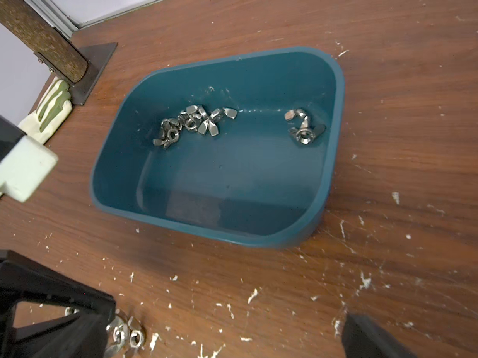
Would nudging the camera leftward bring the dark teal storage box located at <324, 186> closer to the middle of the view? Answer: no
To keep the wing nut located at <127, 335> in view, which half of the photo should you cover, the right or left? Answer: right
